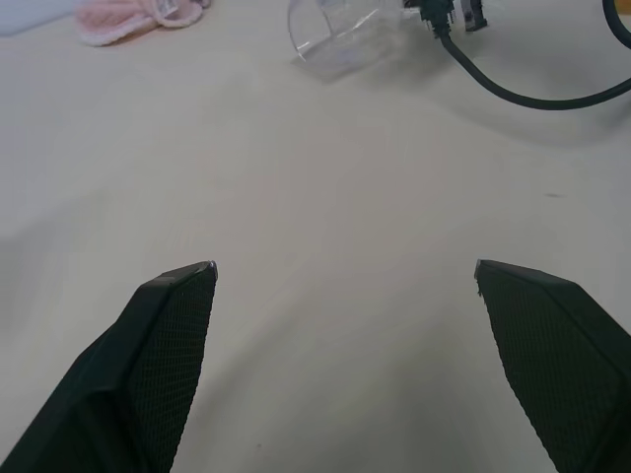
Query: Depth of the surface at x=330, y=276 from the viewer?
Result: 7.2 inches.
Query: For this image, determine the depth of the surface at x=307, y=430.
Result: 5.2 inches.
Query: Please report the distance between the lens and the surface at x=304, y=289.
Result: 7.1 inches.
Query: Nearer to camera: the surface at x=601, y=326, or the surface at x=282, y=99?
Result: The surface at x=601, y=326.
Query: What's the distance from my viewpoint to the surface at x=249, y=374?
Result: 6.0 inches.
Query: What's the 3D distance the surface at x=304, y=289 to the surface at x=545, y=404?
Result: 4.7 inches.
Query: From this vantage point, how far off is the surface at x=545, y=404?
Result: 2.9 inches.
